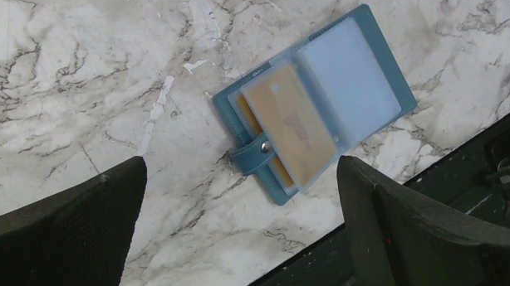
<question>How far away from the viewer does the gold card sit? I need it in m. Tell me briefly.</question>
<answer>The depth is 0.282 metres.</answer>
<question>How far away from the viewer does the marble table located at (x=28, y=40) sit? I need it in m. Tell me briefly.</question>
<answer>The depth is 0.233 metres.</answer>
<question>How far away from the viewer does the wallet sit? I need it in m. Tell me briefly.</question>
<answer>The depth is 0.304 metres.</answer>
<question>So how long's the gold card? I need it in m. Tell me briefly.</question>
<answer>I'd say 0.089 metres.</answer>
